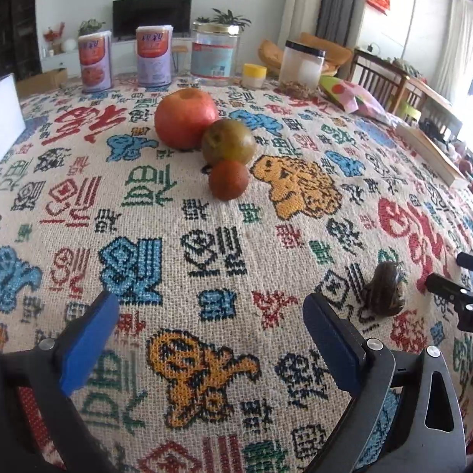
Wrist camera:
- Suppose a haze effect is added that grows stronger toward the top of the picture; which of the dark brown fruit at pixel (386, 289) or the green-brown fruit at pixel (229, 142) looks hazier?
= the green-brown fruit
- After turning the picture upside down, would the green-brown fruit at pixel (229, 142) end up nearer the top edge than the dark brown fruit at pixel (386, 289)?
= no
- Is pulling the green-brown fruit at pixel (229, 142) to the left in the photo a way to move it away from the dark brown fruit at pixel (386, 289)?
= yes
